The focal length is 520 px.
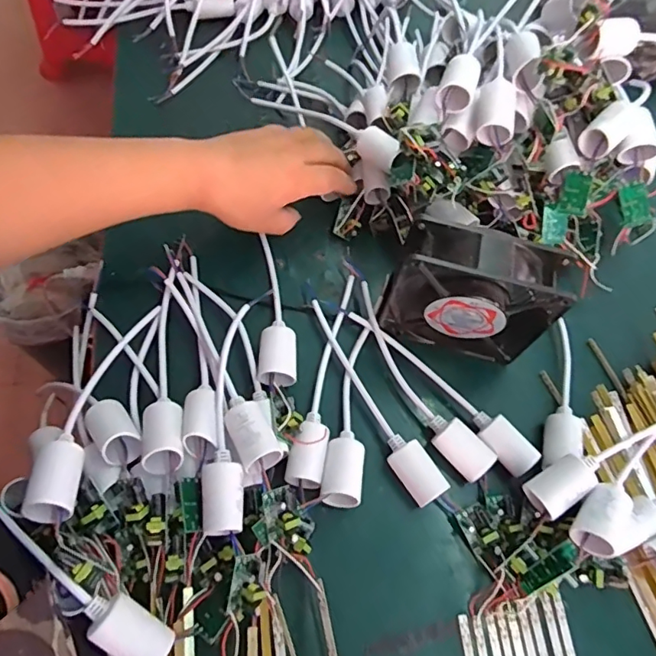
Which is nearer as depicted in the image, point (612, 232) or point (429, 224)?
point (429, 224)

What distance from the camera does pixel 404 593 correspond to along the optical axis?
0.37 metres

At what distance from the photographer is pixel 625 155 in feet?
1.45

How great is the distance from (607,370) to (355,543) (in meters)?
0.27

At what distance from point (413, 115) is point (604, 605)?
0.41 meters

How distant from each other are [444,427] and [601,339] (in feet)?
0.62

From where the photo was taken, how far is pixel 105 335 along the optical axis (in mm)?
454

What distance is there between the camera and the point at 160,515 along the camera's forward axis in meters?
0.34

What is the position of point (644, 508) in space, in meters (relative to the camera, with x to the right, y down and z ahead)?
(0.227, 0.129, 0.376)

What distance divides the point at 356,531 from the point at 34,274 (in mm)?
771

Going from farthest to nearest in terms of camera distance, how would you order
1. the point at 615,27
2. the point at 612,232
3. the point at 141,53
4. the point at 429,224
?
the point at 141,53
the point at 612,232
the point at 615,27
the point at 429,224

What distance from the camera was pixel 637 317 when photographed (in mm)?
495

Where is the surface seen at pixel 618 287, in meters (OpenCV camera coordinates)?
(0.283, -0.039, 0.509)

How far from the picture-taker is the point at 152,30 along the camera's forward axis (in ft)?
1.91

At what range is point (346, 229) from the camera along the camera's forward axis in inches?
19.21

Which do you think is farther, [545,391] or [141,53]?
[141,53]

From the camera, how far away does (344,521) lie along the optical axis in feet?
1.29

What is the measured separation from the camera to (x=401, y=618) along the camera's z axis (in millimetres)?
367

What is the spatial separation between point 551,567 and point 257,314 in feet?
0.96

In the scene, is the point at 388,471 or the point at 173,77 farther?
the point at 173,77

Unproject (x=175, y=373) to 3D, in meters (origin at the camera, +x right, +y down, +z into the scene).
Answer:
(-0.118, 0.035, 0.405)

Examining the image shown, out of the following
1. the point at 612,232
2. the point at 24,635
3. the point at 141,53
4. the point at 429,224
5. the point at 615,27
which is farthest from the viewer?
the point at 141,53

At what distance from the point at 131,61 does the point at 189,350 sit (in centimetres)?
35.9
